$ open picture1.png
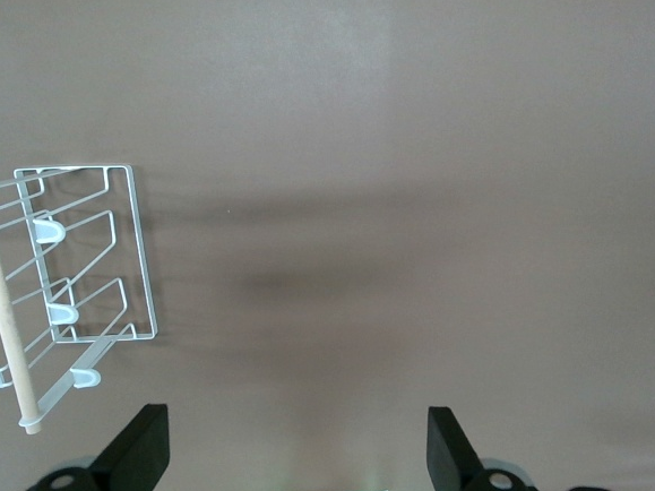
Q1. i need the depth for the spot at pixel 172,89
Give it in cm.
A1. 51.4 centimetres

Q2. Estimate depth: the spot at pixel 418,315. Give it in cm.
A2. 61.5 centimetres

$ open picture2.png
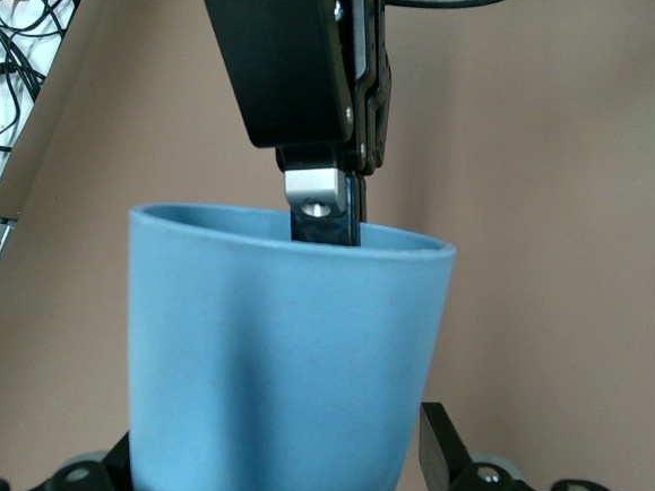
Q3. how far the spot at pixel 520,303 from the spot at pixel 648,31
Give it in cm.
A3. 50.8 centimetres

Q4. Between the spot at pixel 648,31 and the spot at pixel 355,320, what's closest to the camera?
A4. The spot at pixel 355,320

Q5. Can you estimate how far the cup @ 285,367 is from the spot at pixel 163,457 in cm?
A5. 3.8 centimetres

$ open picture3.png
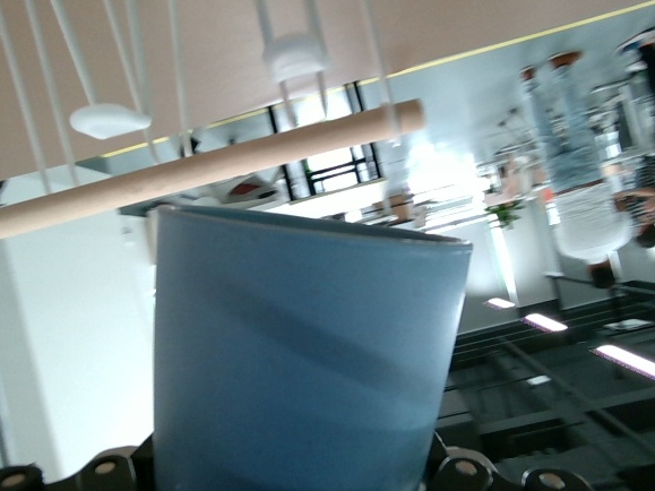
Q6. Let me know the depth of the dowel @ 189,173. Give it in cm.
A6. 18.9 centimetres

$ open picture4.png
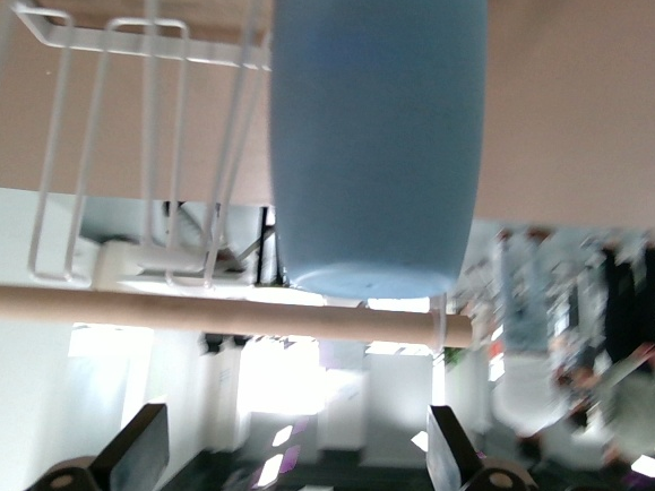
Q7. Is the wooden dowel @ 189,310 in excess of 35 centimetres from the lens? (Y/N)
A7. N

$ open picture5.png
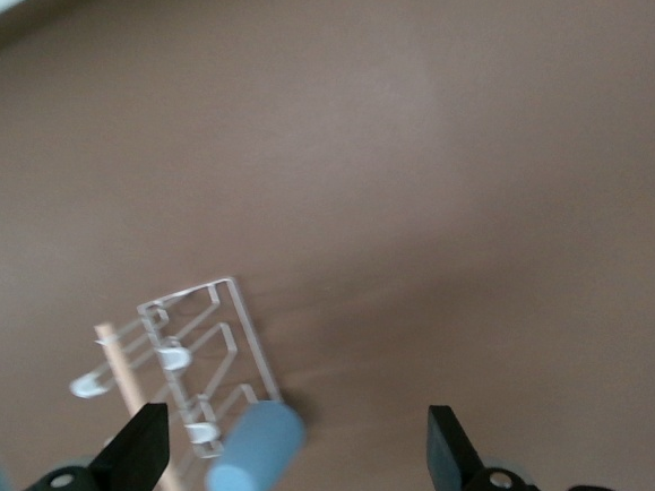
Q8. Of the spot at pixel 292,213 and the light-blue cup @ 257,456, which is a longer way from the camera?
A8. The spot at pixel 292,213

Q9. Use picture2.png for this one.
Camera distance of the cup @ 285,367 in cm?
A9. 10.0 centimetres

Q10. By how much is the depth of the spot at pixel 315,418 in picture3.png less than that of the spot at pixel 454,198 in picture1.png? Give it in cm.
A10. 48.6 centimetres

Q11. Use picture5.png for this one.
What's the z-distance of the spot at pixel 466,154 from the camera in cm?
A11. 51.6 centimetres

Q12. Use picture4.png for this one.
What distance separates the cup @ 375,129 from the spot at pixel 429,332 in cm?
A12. 8.8 centimetres

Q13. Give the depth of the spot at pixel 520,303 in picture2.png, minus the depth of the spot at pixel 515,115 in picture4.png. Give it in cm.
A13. 17.8 centimetres

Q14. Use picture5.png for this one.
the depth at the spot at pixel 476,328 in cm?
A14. 55.1 centimetres

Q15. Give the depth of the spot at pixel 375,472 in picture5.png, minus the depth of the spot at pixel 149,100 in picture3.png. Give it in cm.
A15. 10.7 centimetres

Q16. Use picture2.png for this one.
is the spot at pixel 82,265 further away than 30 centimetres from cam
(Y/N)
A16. Y

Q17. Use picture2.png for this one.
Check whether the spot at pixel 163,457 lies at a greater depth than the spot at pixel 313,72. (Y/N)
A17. N

